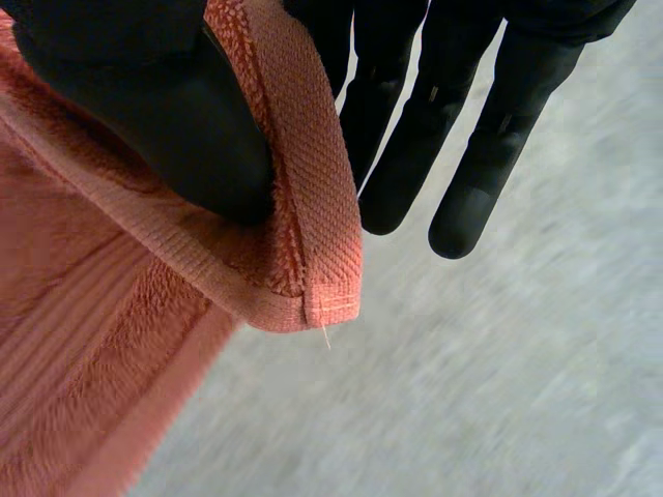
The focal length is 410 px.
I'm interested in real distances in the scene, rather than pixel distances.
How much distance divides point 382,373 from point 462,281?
0.611 ft

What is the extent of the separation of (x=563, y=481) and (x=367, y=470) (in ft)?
1.209

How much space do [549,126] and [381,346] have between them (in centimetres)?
45.1

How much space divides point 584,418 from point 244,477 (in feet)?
1.905

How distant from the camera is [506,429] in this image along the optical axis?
25.95 inches

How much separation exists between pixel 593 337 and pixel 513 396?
0.609ft

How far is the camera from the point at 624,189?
712mm

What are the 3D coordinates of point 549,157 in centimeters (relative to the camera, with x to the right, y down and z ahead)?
(36.4, -14.3, 66.7)

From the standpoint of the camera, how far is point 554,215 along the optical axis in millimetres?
673

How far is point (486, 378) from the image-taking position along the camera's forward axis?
25.43 inches

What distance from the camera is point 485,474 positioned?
0.651 m

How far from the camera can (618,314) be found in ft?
2.356

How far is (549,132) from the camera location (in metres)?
0.665

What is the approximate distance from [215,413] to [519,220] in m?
0.539

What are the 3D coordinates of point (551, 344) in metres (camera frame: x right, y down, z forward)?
(0.375, 0.167, 0.680)

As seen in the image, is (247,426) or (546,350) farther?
(546,350)

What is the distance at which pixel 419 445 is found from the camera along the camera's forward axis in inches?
24.27

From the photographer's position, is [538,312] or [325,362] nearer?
[325,362]

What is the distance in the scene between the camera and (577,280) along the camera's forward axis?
2.266 feet

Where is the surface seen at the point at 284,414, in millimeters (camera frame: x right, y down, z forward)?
(-60, 233, 558)

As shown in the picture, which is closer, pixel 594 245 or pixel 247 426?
pixel 247 426
